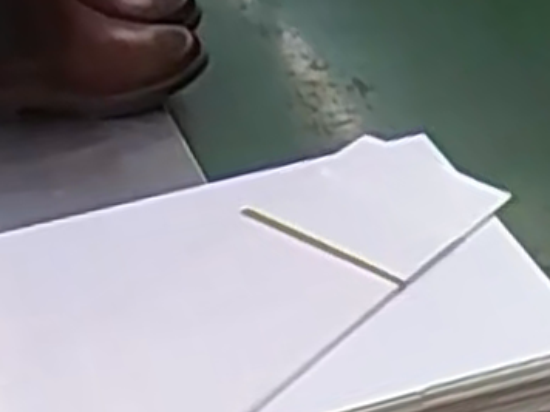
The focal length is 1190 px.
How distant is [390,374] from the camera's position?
0.549 meters

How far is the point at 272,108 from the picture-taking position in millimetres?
1252

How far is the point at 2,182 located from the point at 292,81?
0.328m

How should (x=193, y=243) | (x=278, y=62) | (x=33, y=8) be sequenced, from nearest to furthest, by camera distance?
(x=193, y=243)
(x=33, y=8)
(x=278, y=62)

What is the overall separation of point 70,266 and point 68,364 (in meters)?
0.070

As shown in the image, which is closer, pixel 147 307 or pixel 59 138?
pixel 147 307

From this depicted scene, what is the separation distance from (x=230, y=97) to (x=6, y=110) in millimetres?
232

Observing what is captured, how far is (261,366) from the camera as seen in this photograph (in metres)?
0.559

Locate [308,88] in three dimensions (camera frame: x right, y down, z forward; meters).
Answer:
(0.035, -0.125, 1.267)

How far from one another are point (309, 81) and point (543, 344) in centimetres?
74.6

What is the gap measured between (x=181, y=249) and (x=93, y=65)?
0.604 m

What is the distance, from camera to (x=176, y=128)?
1222mm

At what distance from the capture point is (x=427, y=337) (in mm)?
564

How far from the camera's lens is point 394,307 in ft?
1.914

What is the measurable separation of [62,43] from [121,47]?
0.197 feet

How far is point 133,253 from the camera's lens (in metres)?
0.621

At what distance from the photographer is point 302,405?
0.537 m

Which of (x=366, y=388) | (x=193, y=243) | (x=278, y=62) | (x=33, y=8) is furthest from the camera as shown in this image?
(x=278, y=62)

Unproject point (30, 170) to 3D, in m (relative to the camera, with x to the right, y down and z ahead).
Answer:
(-0.258, -0.037, 1.237)

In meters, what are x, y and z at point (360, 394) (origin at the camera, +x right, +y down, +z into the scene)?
(0.038, 0.085, 0.542)

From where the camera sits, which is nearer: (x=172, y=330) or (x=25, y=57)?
(x=172, y=330)

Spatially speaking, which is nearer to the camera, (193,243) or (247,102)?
(193,243)

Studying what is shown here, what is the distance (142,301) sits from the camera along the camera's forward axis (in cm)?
59.5
